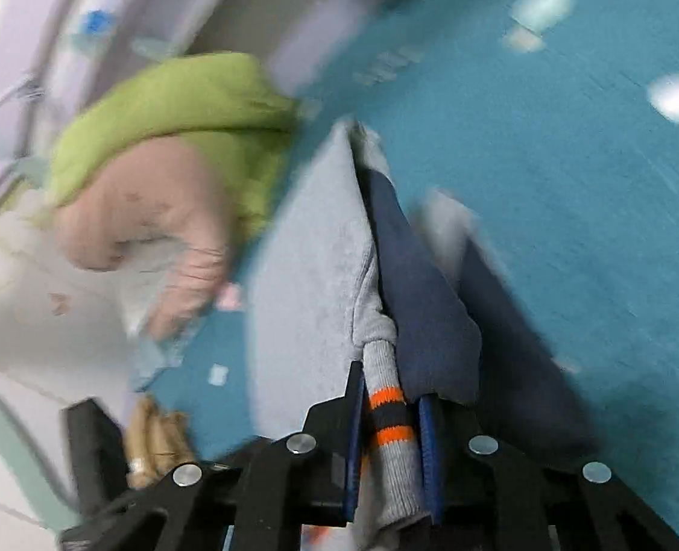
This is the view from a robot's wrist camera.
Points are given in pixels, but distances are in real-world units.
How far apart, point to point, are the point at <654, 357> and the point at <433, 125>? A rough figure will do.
343 millimetres
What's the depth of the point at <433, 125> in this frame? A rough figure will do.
397 millimetres
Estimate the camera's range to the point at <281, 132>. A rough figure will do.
799 millimetres
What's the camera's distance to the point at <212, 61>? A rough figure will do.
690 millimetres
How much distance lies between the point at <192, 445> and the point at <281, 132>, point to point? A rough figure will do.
683 millimetres
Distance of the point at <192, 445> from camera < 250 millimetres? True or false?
false
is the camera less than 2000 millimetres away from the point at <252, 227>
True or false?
true
